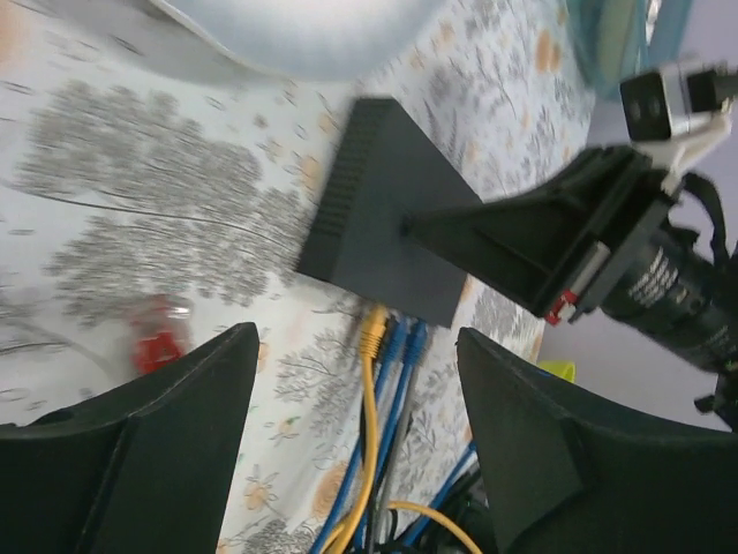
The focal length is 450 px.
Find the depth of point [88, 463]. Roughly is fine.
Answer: Estimated at 6cm.
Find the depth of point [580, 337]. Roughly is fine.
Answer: Estimated at 71cm.
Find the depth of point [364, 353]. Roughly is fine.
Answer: Estimated at 28cm.
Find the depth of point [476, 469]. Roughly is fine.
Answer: Estimated at 57cm.
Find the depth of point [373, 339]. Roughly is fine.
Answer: Estimated at 28cm.
